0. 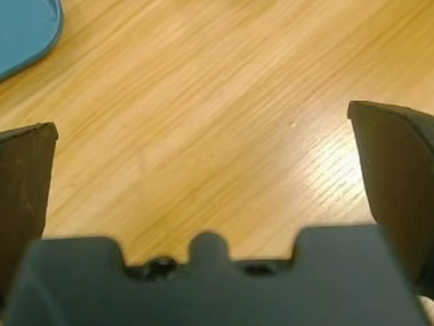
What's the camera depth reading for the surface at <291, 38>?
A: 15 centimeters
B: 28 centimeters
B
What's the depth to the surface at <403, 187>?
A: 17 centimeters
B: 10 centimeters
B
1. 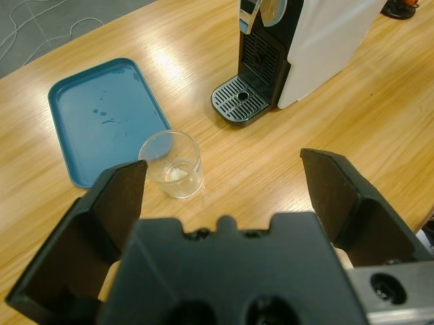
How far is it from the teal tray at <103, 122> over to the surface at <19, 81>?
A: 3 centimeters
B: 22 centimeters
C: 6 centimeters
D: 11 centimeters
B
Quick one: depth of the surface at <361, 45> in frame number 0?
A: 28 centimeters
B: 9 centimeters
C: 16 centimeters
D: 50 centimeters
A
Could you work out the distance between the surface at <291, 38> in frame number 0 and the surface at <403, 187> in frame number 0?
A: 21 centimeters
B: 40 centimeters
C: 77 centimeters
A
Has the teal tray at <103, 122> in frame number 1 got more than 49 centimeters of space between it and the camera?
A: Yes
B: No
B
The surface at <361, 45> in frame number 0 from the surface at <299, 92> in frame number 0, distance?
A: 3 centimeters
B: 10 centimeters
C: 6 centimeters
C
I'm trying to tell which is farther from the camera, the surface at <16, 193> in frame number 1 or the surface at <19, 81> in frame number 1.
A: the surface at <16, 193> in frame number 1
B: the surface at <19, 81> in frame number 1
B
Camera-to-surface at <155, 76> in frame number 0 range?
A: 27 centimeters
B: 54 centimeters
A
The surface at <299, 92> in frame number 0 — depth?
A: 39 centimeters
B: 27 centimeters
B
